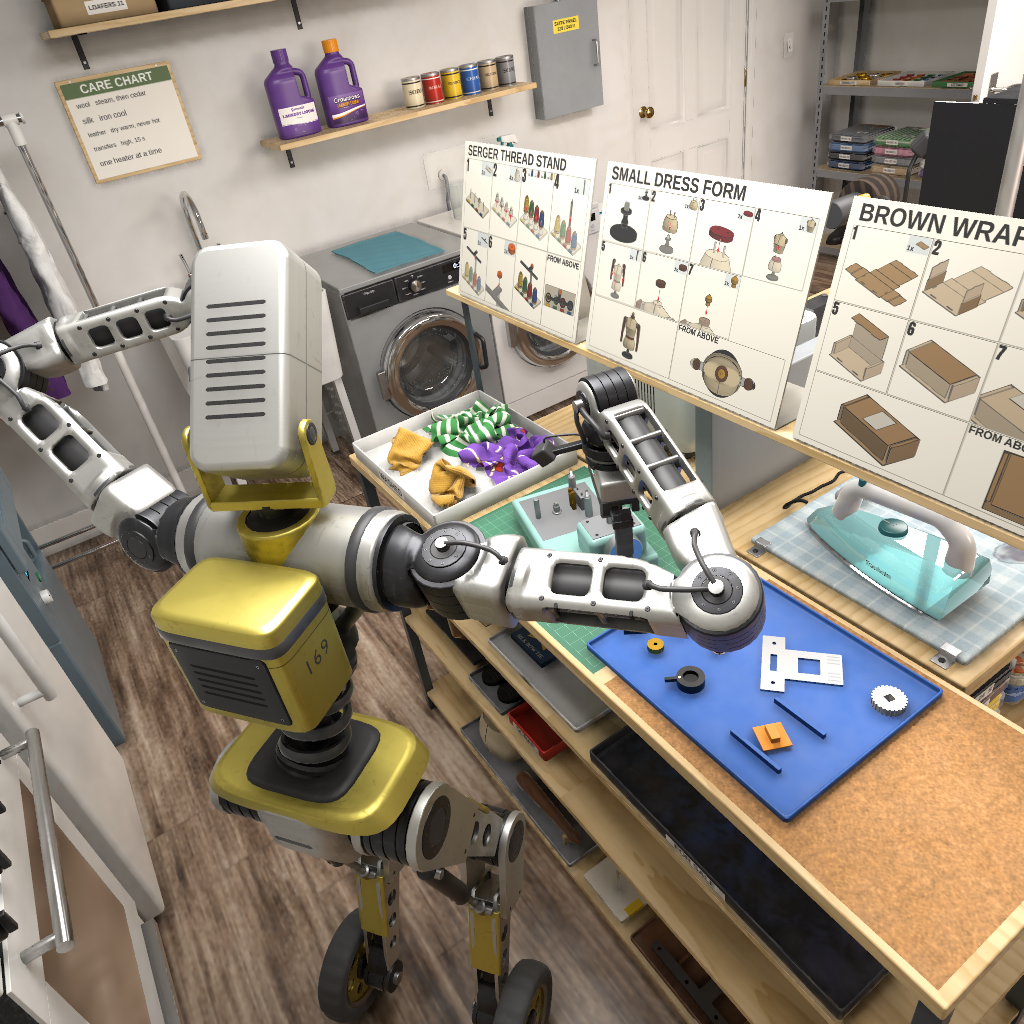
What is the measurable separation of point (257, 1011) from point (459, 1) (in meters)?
3.54

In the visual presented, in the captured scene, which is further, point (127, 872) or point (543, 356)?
point (543, 356)

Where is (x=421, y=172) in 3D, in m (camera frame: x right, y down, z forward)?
(-0.397, -1.491, 3.418)

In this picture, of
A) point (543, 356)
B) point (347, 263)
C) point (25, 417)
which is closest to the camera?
point (25, 417)

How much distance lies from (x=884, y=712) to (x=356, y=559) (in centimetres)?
70.0

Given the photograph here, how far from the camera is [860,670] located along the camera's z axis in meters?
1.07

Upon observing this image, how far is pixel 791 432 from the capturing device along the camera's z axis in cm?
105.7

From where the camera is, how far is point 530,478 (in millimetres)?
1556

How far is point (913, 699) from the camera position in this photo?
1020 mm

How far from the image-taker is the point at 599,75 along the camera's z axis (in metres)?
3.60

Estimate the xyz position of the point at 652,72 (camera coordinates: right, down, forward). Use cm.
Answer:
(69.9, -218.8, 387.4)

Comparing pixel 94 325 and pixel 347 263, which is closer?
pixel 94 325

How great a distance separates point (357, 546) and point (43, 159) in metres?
2.61

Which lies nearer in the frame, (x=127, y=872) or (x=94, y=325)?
(x=94, y=325)

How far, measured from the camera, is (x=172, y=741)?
7.535ft

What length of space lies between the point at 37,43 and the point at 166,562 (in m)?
2.45

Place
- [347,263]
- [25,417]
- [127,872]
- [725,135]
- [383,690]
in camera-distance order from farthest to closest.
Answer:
[725,135], [347,263], [383,690], [127,872], [25,417]

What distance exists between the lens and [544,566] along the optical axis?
0.83 metres

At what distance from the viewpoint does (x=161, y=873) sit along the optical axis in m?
1.95

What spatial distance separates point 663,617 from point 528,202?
944mm

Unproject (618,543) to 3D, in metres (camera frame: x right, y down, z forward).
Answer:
(0.133, 0.039, 0.975)

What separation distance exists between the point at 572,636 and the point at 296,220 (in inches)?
103.75

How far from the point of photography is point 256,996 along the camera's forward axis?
1.67 metres
